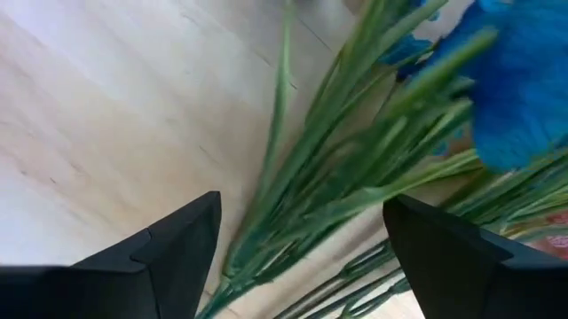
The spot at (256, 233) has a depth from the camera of 123 mm.
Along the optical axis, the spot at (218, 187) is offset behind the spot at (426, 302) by 42 mm.
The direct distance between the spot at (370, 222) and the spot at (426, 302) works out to 48 mm.
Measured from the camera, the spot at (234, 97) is 116 mm away.
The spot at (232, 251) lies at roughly 127 mm from the camera.
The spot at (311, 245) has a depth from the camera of 127 mm.
